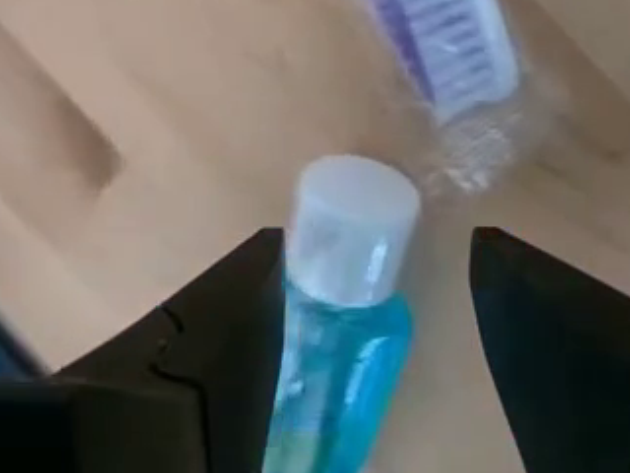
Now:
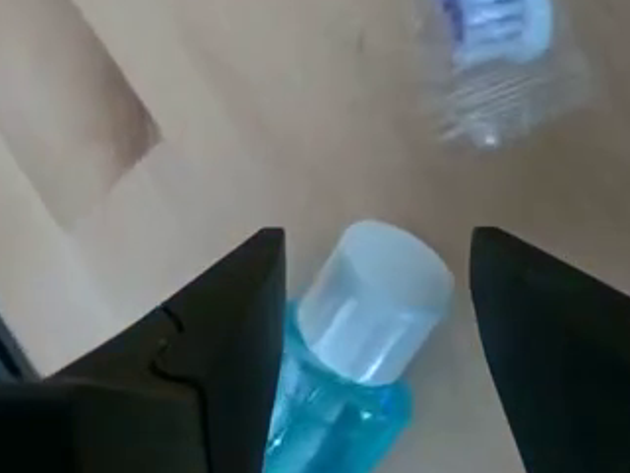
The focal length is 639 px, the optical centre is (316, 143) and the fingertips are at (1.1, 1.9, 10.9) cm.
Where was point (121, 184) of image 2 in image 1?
[94, 205]
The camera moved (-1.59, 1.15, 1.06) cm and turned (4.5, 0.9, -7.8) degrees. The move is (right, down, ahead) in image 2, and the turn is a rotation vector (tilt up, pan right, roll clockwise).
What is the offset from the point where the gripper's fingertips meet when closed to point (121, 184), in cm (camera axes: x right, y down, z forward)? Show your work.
Same point in image 1: (94, 205)
Lens distortion: small
Without the rotation = (94, 205) rotated by (-4.5, -0.9, 7.8) degrees = (71, 224)
Parallax in x = 71 - 121 = -50 px
Pixels from centre = 71 - 316 = -245 px
Depth = (focal length · move right - pixels from centre · move ahead) / parallax = (639 · (-1.59) - (-245) · 1.06) / (-50) = (-1016.01 - (-259.7)) / (-50) = -756.31 / (-50) = 15.1 cm
Right of the camera = (x - centre x) · depth / focal length = (121 - 316) · 15.1 / 639 = -4.6 cm
Down from the camera = (y - centre y) · depth / focal length = (184 - 143) · 15.1 / 639 = 1.0 cm
Offset = (right, down, depth) - fingertips = (-4.6, 1.0, 15.1) - (1.1, 1.9, 10.9) = (-5.7, -0.9, 4.2) cm
Would closing now pinch that exact spot? no
